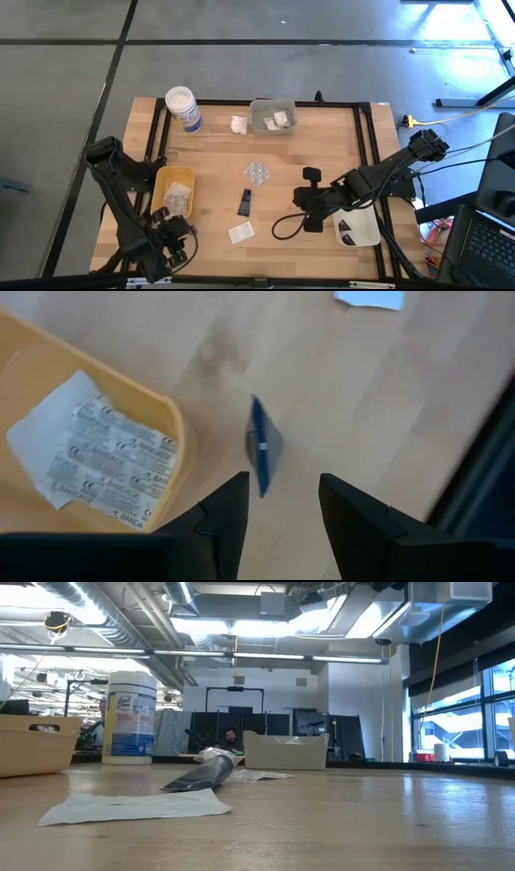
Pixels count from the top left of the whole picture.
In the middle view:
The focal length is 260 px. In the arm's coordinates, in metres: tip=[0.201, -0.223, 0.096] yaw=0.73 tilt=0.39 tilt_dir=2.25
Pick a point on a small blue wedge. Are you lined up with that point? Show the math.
Small blue wedge: pixel (263, 445)
Spot straight below the gripper: (269, 466)
Error right in the picture ≈ -0.008 m
Error up in the picture ≈ 0.017 m
Picture right, in the arm's axes = (cos(yaw), sin(yaw)) = (cos(0.73), sin(0.73)) = (0.745, 0.667)
Picture up, in the arm's axes = (-sin(yaw), cos(yaw)) = (-0.667, 0.745)
Move = error right × picture right + error up × picture up = -0.008 × (0.745, 0.667) + 0.017 × (-0.667, 0.745) = (-0.017, 0.007) m
Goal = tip + move = (0.201, -0.223) + (-0.017, 0.007) = (0.184, -0.216) m
Distance to move = √((-0.017)² + 0.007²) = 0.018 m
Lined up (within 0.02 m)? 0.018 < 0.02, so yes
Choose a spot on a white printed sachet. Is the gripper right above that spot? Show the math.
White printed sachet: pixel (96, 463)
Spot straight below the gripper: (269, 466)
Error right in the picture ≈ -0.146 m
Error up in the picture ≈ 0.003 m
Picture right, in the arm's axes = (cos(yaw), sin(yaw)) = (cos(0.73), sin(0.73)) = (0.745, 0.667)
Picture up, in the arm's axes = (-sin(yaw), cos(yaw)) = (-0.667, 0.745)
Move = error right × picture right + error up × picture up = -0.146 × (0.745, 0.667) + 0.003 × (-0.667, 0.745) = (-0.111, -0.095) m
Goal = tip + move = (0.201, -0.223) + (-0.111, -0.095) = (0.090, -0.318) m
Distance to move = √((-0.111)² + (-0.095)²) = 0.146 m
Lined up (within 0.02 m)? 0.146 ≥ 0.02, so no
